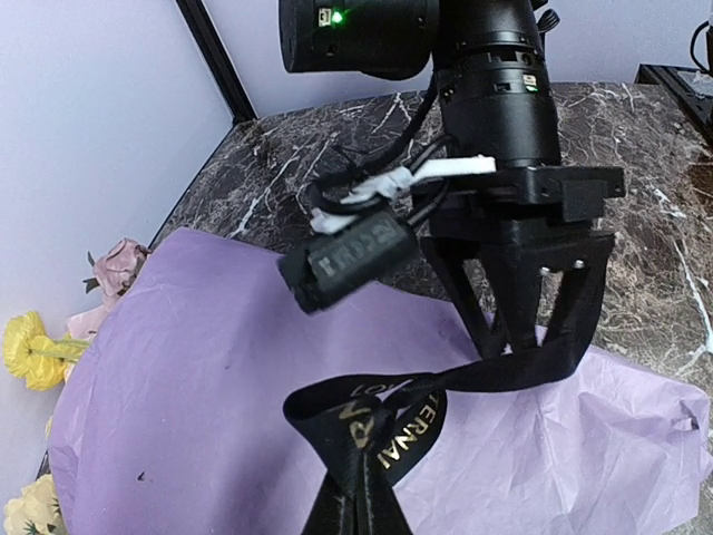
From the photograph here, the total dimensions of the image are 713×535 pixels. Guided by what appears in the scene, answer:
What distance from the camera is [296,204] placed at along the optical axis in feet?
1.373

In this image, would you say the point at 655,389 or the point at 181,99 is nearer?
the point at 655,389

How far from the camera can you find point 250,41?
0.584m

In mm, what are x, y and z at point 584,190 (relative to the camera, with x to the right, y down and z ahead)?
(89, -30, 122)

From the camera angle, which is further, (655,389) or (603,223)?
(603,223)

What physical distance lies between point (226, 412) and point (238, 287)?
98 millimetres

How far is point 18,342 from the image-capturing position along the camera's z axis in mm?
246

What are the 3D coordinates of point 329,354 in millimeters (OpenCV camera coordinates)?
(-10, 51, 222)

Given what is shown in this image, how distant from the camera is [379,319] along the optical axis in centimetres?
23.8

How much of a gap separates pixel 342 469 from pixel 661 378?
206 millimetres

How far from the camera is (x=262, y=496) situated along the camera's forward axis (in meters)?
0.166

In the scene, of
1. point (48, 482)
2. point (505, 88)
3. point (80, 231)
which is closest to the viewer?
point (505, 88)

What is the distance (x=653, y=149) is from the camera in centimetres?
31.4

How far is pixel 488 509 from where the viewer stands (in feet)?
0.496

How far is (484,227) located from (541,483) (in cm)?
13.0

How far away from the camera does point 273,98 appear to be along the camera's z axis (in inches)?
26.48

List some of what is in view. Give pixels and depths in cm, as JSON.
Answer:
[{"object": "yellow bloom", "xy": [28, 349], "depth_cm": 25.4}, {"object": "lilac paper", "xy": [189, 367], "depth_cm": 21.5}]

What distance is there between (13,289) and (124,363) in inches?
9.20
